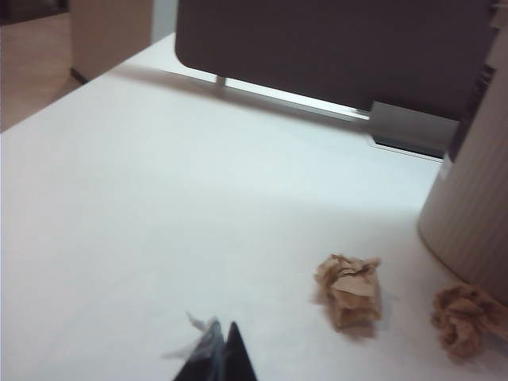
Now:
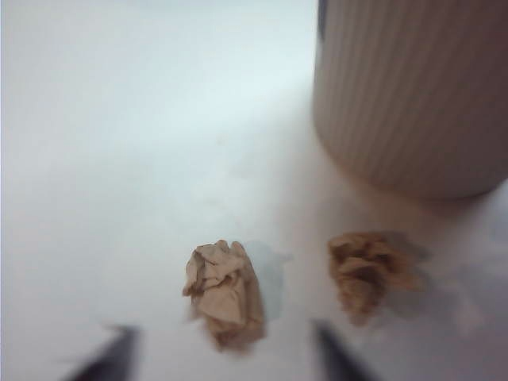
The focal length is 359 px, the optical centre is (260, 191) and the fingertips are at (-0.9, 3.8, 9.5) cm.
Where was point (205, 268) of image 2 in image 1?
[342, 264]
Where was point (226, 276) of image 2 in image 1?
[364, 267]
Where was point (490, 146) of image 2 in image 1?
out of view
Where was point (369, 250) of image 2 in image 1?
[475, 297]
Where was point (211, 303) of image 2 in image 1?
[345, 284]
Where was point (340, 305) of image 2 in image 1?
[440, 344]
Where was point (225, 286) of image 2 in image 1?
[359, 276]
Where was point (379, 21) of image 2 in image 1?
out of view
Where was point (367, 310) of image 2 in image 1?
[464, 356]
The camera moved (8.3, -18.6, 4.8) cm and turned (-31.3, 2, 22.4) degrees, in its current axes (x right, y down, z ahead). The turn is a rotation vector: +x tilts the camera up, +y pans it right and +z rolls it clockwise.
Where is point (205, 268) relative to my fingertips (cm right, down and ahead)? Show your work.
Match in image 1: (342, 264)
Lens distortion: small
With the camera's turn undone = (342, 264) rotated by (31.3, -2, -22.4) degrees = (316, 29)
Disparity in y = 29 - 268 = -239 px
Pixels from centre = 29 - 191 = -162 px
Depth = (focal length · move down - pixels from centre · move ahead) / disparity = (359 · (-18.6) - (-162) · 4.8) / (-239) = (-6677.4 - (-777.6)) / (-239) = -5899.8 / (-239) = 24.7 cm
Right of the camera = (x - centre x) · depth / focal length = (205 - 260) · 24.7 / 359 = -3.8 cm
Down from the camera = (y - centre y) · depth / focal length = (268 - 191) · 24.7 / 359 = 5.3 cm
Offset = (right, down, depth) - fingertips = (-3.8, 5.3, 24.7) - (-0.9, 3.8, 9.5) = (-2.9, 1.5, 15.2) cm
Is that point where the fingertips would close? no
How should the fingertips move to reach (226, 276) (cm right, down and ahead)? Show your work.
Match in image 1: (364, 267)
Lens distortion: small
With the camera's turn undone = (364, 267) rotated by (31.3, -2, -22.4) degrees = (339, 23)
Disparity in y = 23 - 276 = -253 px
Pixels from centre = 23 - 191 = -168 px
Depth = (focal length · move down - pixels from centre · move ahead) / disparity = (359 · (-18.6) - (-168) · 4.8) / (-253) = (-6677.4 - (-806.4)) / (-253) = -5871 / (-253) = 23.2 cm
Right of the camera = (x - centre x) · depth / focal length = (226 - 260) · 23.2 / 359 = -2.2 cm
Down from the camera = (y - centre y) · depth / focal length = (276 - 191) · 23.2 / 359 = 5.5 cm
Offset = (right, down, depth) - fingertips = (-2.2, 5.5, 23.2) - (-0.9, 3.8, 9.5) = (-1.3, 1.7, 13.7) cm
Is that point where the fingertips would close? no
